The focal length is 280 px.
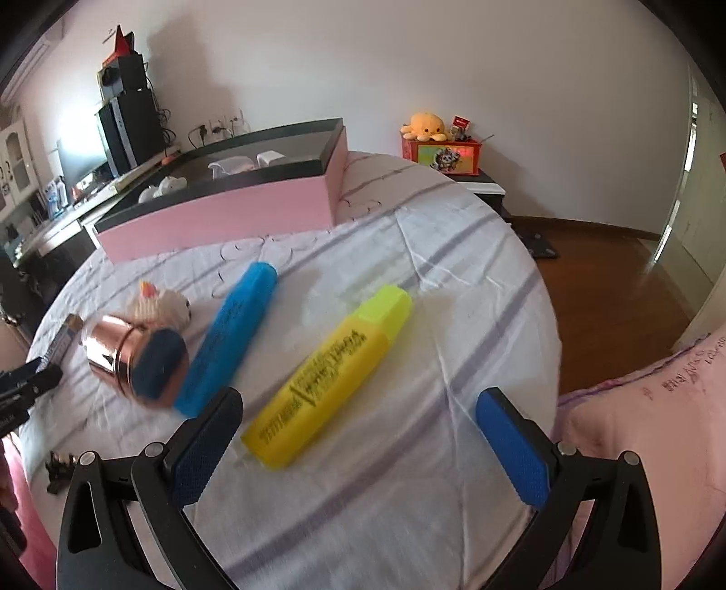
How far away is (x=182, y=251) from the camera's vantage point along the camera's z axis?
0.226 metres

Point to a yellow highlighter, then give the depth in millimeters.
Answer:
[331, 377], 109 millimeters

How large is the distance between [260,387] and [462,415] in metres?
0.092

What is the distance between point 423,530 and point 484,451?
4.0cm

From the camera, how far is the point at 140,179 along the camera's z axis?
0.797 metres

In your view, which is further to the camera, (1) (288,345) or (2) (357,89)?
(2) (357,89)

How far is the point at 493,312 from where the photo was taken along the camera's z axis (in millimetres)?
141

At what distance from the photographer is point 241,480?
9.2cm

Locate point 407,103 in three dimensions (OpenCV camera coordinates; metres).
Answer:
(0.231, -0.955, 1.014)

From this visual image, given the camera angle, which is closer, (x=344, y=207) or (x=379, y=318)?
(x=379, y=318)

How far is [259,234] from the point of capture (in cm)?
22.3

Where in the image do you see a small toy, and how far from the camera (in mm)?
(159, 304), 141 mm

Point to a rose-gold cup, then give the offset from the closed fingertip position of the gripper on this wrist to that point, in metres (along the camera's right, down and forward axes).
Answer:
(136,363), offset (-0.104, -0.012, -0.031)

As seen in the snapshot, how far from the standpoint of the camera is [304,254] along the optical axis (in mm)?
195

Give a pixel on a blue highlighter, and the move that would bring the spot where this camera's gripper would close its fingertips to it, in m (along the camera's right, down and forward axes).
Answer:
(232,336), offset (-0.065, -0.023, 0.002)

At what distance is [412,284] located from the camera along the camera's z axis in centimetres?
16.2

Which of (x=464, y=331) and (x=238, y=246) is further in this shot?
(x=238, y=246)

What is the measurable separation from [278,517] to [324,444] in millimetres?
36

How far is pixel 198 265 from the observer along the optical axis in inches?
8.09

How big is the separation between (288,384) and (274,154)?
0.872ft

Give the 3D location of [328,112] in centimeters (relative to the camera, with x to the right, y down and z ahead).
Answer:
(-13.3, -90.5, 104.2)
